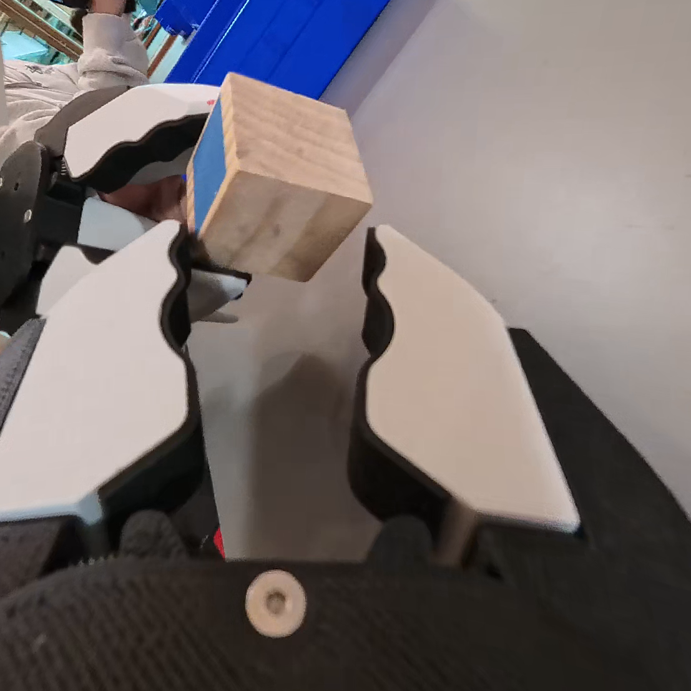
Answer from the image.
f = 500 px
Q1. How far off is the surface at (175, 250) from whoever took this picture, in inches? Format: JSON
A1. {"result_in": 4.3}

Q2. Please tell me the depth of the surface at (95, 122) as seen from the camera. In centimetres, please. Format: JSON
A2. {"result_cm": 16.6}

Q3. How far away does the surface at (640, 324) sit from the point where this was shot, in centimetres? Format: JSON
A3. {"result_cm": 17.1}

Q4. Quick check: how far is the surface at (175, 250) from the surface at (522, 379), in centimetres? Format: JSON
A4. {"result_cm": 7.5}

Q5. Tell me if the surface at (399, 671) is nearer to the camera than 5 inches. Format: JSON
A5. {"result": true}

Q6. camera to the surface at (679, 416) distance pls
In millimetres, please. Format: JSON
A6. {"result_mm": 156}

